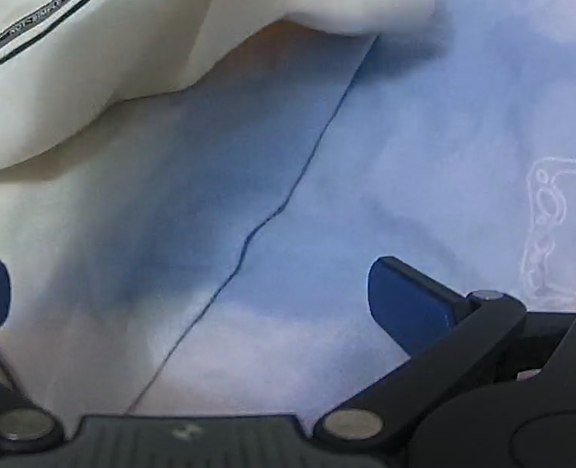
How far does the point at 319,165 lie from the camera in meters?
0.222

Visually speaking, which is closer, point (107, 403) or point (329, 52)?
point (107, 403)

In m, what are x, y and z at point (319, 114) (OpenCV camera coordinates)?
(0.014, -0.050, 0.233)

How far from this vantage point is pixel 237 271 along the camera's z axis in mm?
206

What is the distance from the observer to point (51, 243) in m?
0.246

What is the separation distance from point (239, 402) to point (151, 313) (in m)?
0.054

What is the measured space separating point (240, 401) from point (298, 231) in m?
0.067

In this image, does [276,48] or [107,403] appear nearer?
[107,403]

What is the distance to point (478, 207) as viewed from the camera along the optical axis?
0.186 m

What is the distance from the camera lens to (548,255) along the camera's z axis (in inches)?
6.58

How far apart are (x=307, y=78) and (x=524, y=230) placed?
121 mm

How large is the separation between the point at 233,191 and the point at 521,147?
0.373ft

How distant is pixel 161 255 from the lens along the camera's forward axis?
220 mm

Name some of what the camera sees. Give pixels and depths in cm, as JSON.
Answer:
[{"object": "pastel duvet", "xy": [520, 1], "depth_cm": 22.9}]

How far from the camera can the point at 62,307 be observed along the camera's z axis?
0.222 meters

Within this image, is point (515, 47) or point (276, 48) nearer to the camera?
point (515, 47)

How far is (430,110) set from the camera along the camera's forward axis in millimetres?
216

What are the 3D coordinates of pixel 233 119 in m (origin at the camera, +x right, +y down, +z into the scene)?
(-0.024, -0.051, 0.246)
